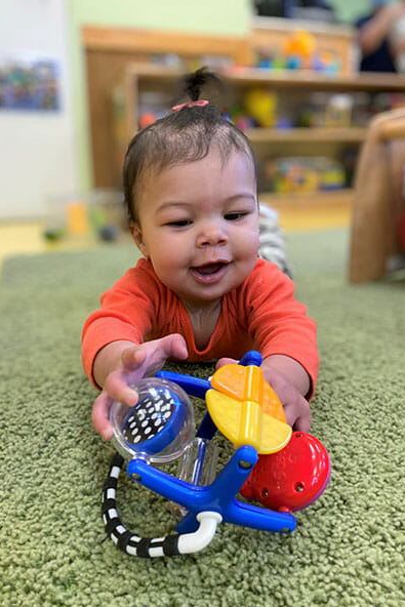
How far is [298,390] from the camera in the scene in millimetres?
516

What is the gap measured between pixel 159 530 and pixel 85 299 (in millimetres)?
757

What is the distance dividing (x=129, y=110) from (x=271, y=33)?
3.98ft

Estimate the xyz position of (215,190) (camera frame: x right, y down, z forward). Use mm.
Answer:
(15, -123, 535)

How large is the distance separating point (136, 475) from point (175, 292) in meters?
0.29

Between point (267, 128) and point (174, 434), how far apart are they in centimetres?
265

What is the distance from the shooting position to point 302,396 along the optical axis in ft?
1.74

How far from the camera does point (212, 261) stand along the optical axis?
550 mm

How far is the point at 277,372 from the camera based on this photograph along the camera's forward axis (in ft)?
1.62

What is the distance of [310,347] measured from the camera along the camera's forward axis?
55cm

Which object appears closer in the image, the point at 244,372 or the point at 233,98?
the point at 244,372

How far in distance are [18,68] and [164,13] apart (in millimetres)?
896

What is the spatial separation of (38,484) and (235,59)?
3.01 metres

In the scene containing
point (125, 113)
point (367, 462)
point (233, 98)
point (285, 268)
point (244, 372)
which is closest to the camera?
point (244, 372)

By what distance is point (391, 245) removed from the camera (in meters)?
1.25

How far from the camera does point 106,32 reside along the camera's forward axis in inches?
107

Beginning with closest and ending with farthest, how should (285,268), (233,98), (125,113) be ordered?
(285,268)
(125,113)
(233,98)

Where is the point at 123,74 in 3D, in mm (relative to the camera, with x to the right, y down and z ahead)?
(-426, -1237, 2653)

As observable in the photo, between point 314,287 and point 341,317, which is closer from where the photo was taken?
point 341,317

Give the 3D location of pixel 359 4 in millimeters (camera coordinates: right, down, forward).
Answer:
(1210, -2306, 3793)

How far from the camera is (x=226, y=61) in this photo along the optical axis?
9.60ft

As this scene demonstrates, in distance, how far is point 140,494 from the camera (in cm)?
46
